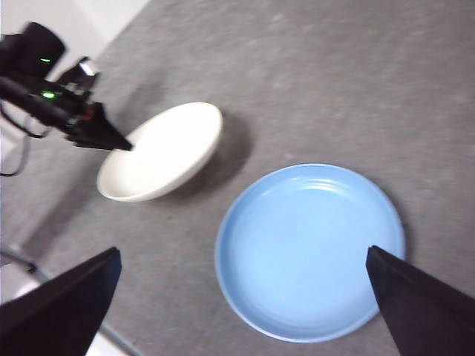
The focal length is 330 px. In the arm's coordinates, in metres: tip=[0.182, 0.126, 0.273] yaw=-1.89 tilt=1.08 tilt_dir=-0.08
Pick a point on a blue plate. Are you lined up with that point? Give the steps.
Blue plate: at (312, 253)
Going straight down, the gripper lands: below the picture
Offset right in the picture: about -0.020 m
Offset up in the picture: about 0.107 m
Picture right, in the arm's axes = (cos(yaw), sin(yaw)) = (cos(-1.89), sin(-1.89)) = (-0.314, -0.949)
Picture up, in the arm's axes = (-sin(yaw), cos(yaw)) = (0.949, -0.314)
Move = offset right * picture right + offset up * picture up = -0.020 * (-0.314, -0.949) + 0.107 * (0.949, -0.314) = (0.108, -0.015) m
Target = tip + move = (0.182, 0.126) + (0.108, -0.015) = (0.290, 0.111) m
Distance to move = sqrt(0.108^2 + (-0.015)^2) = 0.109 m
Lined up (within 0.02 m)? 0.109 >= 0.02, so no
